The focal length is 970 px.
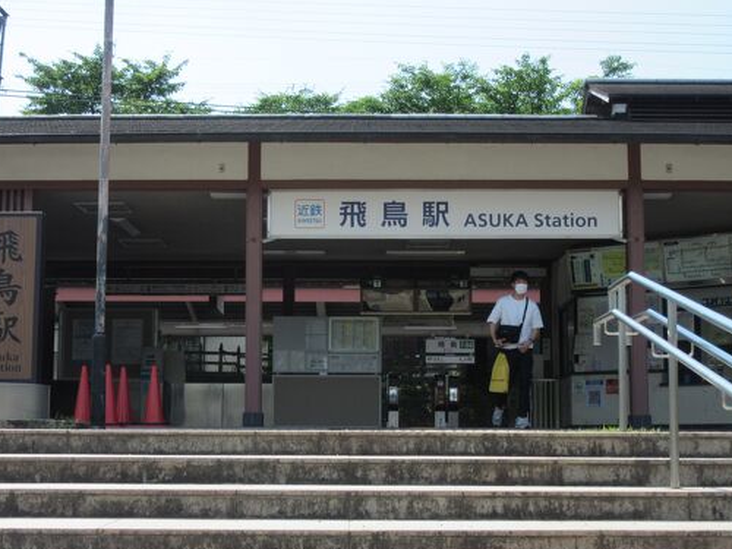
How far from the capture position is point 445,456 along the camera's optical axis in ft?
24.2

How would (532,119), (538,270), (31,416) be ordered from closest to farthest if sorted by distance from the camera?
1. (31,416)
2. (532,119)
3. (538,270)

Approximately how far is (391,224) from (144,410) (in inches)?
236

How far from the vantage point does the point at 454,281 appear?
17387 millimetres

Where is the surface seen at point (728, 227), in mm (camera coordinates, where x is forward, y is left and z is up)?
(14613, -5357, 691)

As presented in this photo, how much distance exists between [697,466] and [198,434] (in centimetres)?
365

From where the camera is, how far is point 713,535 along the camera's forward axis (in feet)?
18.9

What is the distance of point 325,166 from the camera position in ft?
38.3

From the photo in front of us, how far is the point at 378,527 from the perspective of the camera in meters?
5.88

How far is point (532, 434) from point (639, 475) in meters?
0.85

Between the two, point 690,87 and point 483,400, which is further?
point 483,400

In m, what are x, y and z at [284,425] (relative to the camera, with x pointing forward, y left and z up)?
(14.94, 1.25, -2.32)

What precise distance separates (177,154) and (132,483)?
5.76 m

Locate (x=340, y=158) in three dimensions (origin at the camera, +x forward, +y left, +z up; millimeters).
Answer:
(11694, 308, 1384)

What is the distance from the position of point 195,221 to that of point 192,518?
8821 mm

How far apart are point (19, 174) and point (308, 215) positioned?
11.6 ft

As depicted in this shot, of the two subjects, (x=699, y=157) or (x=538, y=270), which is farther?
(x=538, y=270)

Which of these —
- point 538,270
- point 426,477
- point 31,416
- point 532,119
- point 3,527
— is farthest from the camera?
point 538,270

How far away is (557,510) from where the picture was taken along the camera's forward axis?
630cm

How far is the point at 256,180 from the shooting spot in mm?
11611

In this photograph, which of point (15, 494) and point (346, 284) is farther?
point (346, 284)

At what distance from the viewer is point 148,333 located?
672 inches

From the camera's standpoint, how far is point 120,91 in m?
35.9
